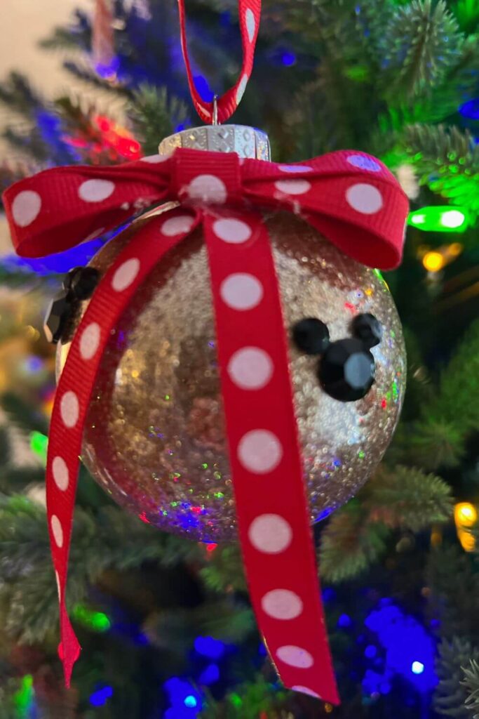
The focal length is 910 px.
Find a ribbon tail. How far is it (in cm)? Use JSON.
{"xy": [268, 453], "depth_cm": 16.9}
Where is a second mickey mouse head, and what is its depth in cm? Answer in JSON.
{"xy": [341, 355], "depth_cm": 18.4}
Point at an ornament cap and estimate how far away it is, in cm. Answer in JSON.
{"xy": [221, 141], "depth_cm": 20.4}
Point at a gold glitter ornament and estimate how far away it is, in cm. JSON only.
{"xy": [186, 399], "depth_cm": 18.4}
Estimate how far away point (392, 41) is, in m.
0.249
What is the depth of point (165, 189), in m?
0.197
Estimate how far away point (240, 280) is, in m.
0.178
